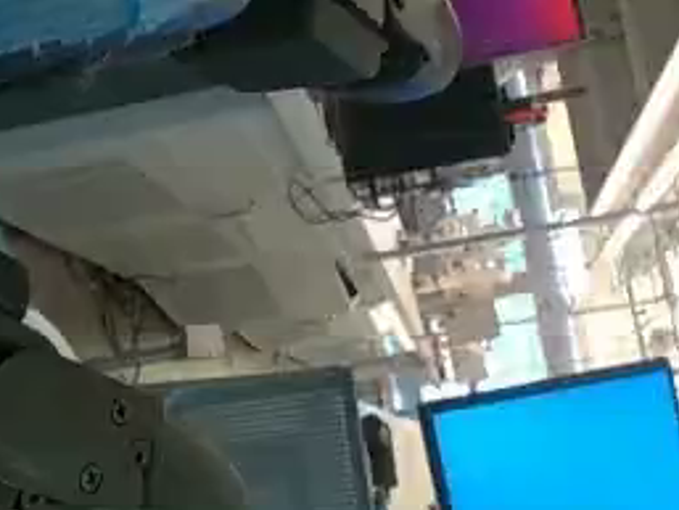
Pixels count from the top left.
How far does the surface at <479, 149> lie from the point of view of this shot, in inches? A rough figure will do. It's roughly 87 in from the lens.
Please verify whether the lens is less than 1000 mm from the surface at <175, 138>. no
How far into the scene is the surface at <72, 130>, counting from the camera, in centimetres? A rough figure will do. The camera is 191 cm from the surface at <72, 130>.
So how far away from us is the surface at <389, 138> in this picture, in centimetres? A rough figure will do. Roughly 226 cm.
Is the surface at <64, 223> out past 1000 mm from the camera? yes
